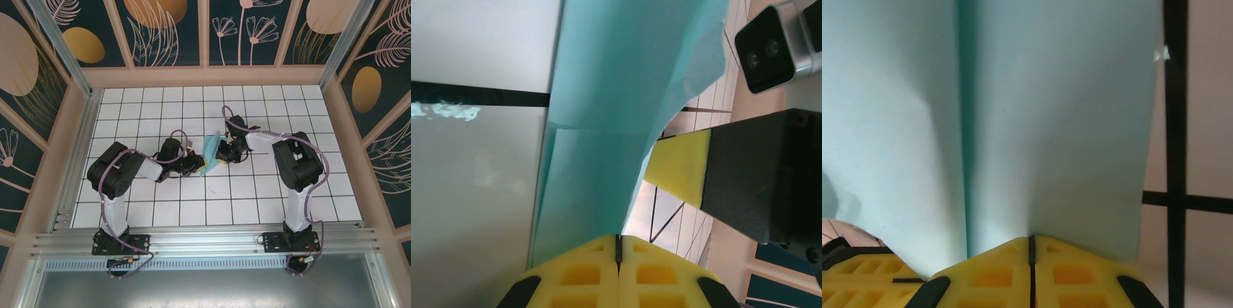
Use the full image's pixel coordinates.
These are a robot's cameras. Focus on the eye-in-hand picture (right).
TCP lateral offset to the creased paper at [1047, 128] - 0.003 m to the right
